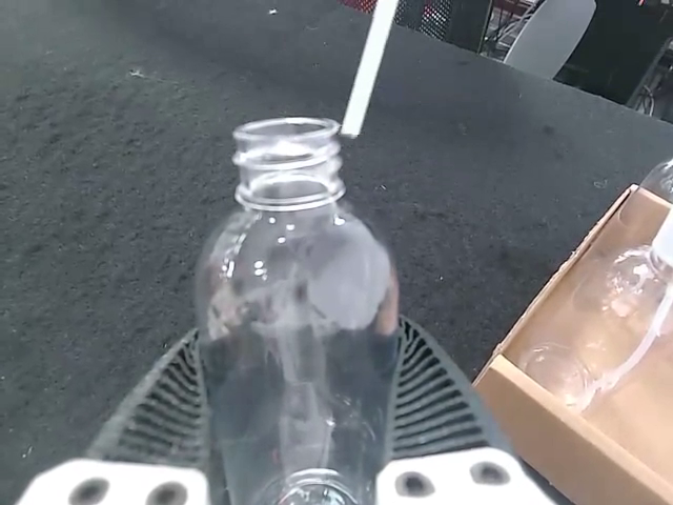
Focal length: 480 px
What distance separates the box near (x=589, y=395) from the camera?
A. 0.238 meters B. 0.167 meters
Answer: A.
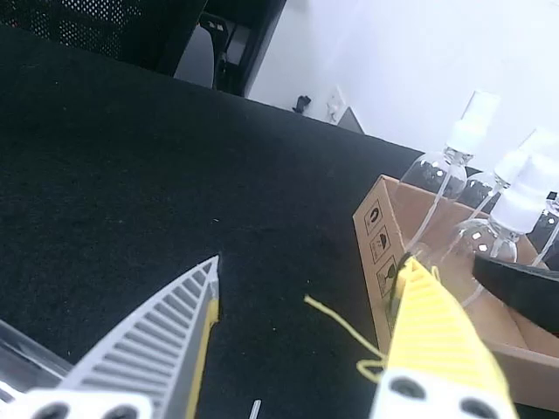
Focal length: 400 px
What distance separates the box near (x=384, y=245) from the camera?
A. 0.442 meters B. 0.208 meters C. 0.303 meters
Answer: C.
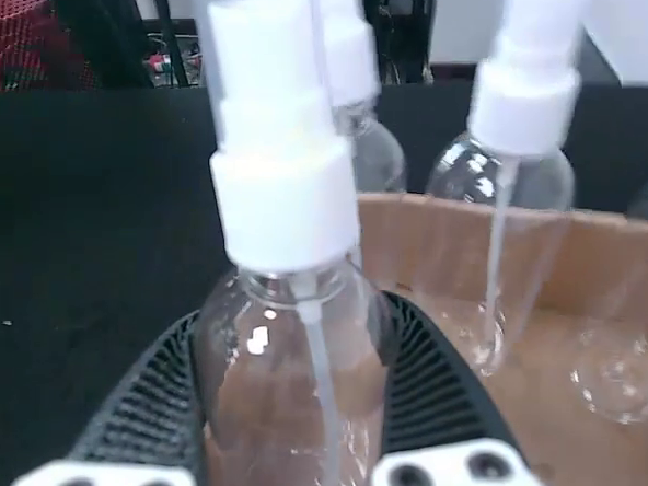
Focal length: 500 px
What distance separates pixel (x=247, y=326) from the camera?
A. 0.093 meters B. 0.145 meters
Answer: A.
